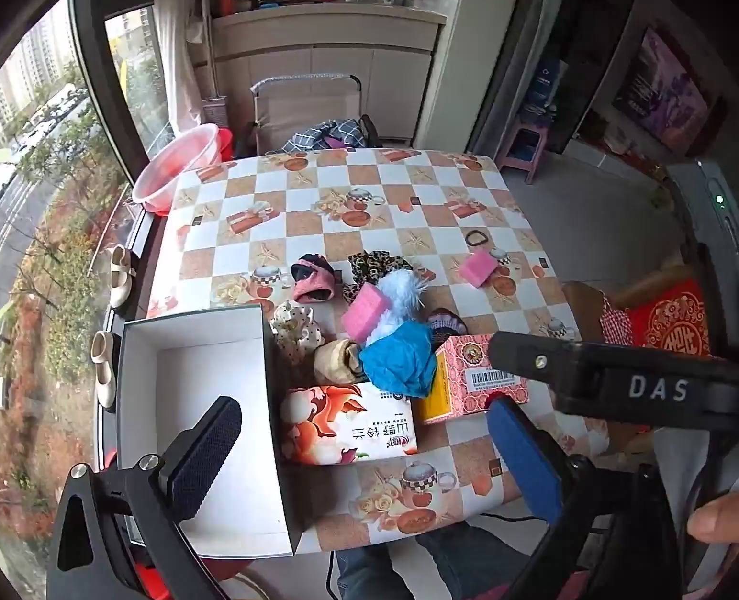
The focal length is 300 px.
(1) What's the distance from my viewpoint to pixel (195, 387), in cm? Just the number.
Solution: 34.0
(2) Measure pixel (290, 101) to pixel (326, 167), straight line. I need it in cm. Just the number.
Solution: 57.9
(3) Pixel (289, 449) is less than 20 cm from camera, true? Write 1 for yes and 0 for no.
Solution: 0
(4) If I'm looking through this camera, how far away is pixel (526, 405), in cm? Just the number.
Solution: 40.8
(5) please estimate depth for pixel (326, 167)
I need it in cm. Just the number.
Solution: 62.3
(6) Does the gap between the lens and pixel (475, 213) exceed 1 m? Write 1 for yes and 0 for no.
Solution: 0
